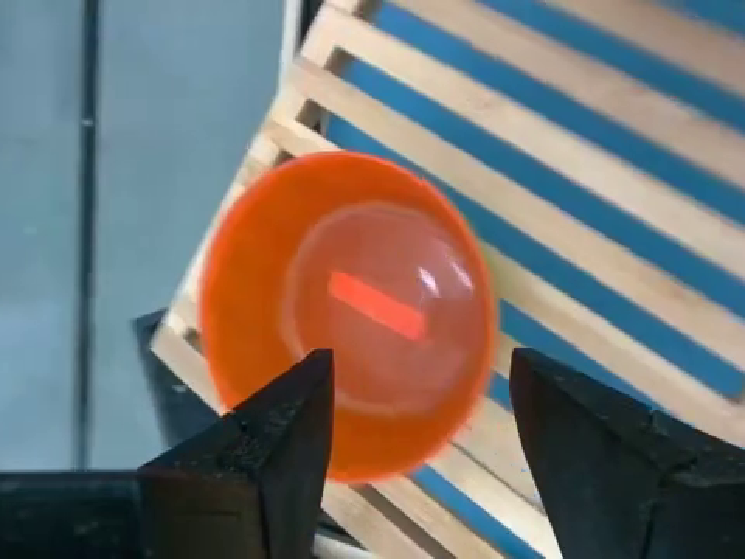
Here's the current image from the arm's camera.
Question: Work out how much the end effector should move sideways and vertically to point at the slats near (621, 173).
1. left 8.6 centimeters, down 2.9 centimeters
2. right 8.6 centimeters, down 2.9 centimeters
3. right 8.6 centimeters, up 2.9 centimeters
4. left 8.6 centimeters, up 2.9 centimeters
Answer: 3

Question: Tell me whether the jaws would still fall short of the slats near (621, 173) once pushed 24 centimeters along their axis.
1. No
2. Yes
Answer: 1

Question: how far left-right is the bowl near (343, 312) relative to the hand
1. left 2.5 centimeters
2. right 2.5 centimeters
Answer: 1

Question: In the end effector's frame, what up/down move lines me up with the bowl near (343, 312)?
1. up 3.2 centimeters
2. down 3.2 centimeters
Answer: 2

